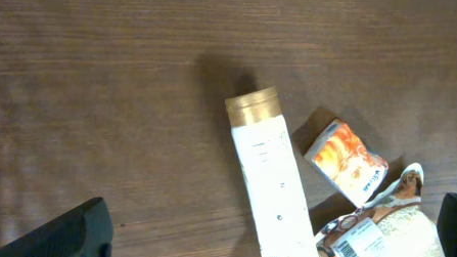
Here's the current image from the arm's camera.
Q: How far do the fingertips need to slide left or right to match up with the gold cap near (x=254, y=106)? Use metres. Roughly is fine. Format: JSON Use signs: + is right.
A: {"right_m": -0.02}
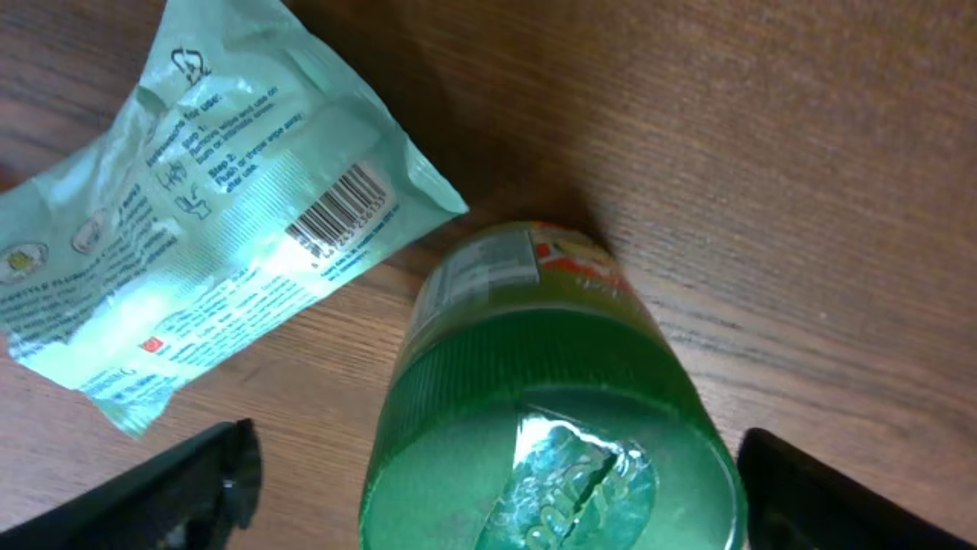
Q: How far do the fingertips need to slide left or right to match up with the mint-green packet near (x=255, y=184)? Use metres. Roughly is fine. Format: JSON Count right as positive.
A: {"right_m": -0.05}
